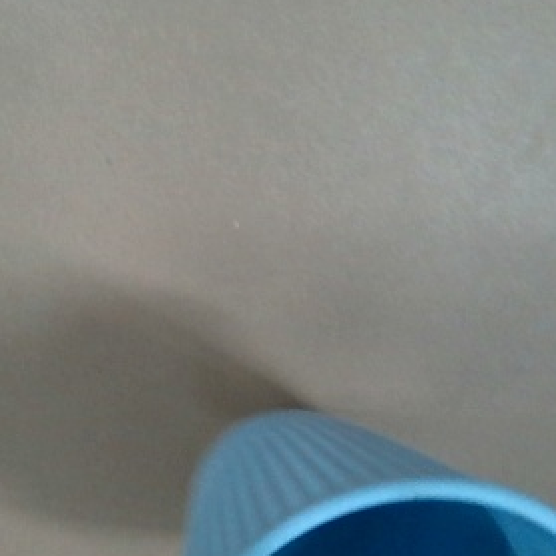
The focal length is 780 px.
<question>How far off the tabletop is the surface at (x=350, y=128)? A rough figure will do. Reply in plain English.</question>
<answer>It's 0 in up.</answer>
